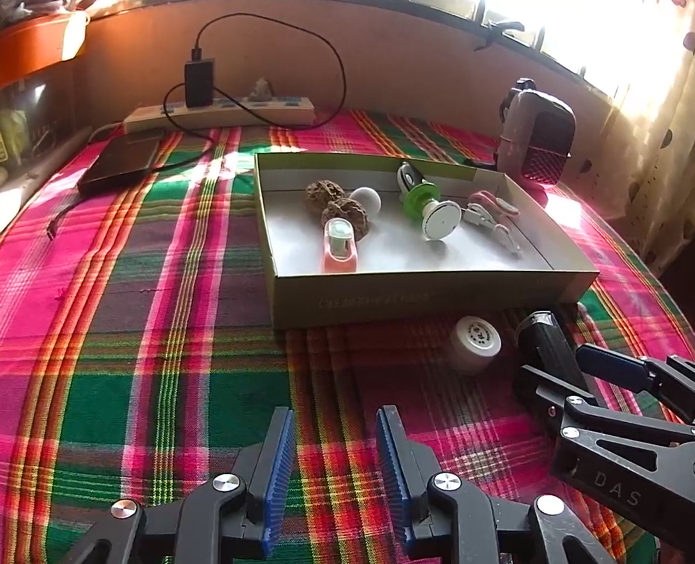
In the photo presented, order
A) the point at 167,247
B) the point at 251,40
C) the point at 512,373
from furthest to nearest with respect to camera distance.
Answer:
the point at 251,40 → the point at 167,247 → the point at 512,373

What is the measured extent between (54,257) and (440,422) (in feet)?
0.903

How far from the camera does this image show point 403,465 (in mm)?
80

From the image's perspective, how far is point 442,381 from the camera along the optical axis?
16.4 centimetres

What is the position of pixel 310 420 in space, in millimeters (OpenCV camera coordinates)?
(-16, 59, 138)

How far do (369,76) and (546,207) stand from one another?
1.138 ft

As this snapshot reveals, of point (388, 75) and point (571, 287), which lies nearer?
point (571, 287)

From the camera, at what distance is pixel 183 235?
21.8cm

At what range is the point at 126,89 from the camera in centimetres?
41.5

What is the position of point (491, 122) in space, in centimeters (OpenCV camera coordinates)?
(28.1, -32.2, 58.5)

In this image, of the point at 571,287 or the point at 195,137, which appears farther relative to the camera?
the point at 195,137

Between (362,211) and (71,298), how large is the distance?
0.632 ft

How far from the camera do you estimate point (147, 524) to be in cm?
5.6

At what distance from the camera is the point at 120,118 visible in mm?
443

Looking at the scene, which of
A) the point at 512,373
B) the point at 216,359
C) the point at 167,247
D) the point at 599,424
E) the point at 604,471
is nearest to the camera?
the point at 604,471

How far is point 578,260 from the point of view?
0.236 m

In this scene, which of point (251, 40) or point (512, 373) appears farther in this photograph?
point (251, 40)

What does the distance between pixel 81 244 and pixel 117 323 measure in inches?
3.81

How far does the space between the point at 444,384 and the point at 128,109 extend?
0.605 m

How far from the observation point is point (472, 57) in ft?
1.613

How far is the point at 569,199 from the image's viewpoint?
1.479 feet

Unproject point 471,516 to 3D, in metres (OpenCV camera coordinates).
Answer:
(0.028, 0.050, 0.059)

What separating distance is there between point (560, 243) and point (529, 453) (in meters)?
0.190
